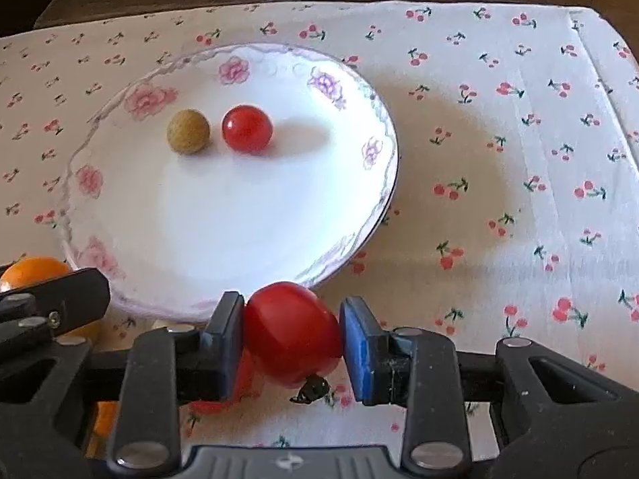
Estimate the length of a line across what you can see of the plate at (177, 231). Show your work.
Physical size: about 18.2 cm
Opposite edges: (59, 229), (393, 126)
Size in the image = sqrt((393 - 59)^2 + (229 - 126)^2) = 350 px
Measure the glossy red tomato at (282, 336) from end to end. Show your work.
Physical size: about 2.4 cm
Opposite edges: (251, 352), (331, 312)
Size in the image = sqrt((331 - 251)^2 + (352 - 312)^2) = 89 px
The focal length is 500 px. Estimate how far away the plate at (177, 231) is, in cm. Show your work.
Distance from the camera = focal length * physical size / size in the image = 500 * 18.2 / 350 = 26.0 cm
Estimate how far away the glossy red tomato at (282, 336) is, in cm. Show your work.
Distance from the camera = focal length * physical size / size in the image = 500 * 2.4 / 89 = 13.5 cm
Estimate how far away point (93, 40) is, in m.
0.404
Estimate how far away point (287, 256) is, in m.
0.247
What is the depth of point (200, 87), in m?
0.318
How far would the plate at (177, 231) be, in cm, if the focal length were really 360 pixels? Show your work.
Distance from the camera = focal length * physical size / size in the image = 360 * 18.2 / 350 = 18.7 cm
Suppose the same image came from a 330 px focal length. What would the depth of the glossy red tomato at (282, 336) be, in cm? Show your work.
Distance from the camera = focal length * physical size / size in the image = 330 * 2.4 / 89 = 8.9 cm
